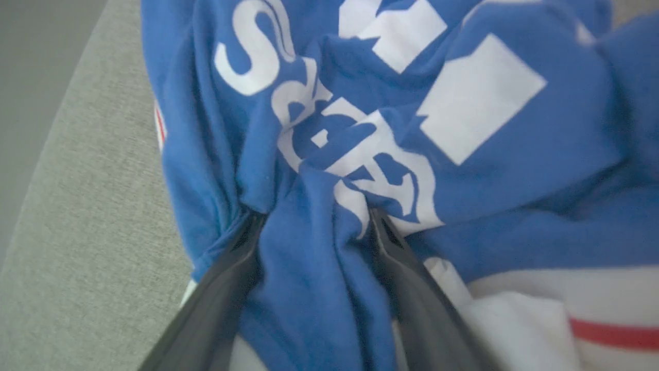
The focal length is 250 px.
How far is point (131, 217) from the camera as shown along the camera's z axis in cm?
13.5

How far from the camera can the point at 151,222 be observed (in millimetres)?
136

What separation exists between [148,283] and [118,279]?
1.8 cm

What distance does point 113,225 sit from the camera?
0.134 m

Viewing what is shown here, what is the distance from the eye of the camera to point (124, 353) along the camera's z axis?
0.129m

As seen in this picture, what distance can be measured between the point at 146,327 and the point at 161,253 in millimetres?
38

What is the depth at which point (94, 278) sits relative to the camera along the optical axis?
0.136m

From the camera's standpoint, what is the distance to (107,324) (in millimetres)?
133

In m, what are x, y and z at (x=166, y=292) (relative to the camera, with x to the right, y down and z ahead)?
(-0.083, 0.059, 0.131)

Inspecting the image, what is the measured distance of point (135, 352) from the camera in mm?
128

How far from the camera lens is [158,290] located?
0.430 feet

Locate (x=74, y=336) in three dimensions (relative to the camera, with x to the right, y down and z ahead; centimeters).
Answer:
(-14.3, 8.9, 13.6)

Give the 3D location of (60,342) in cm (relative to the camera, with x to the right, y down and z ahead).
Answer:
(-15.4, 9.5, 13.7)

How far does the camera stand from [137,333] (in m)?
0.129
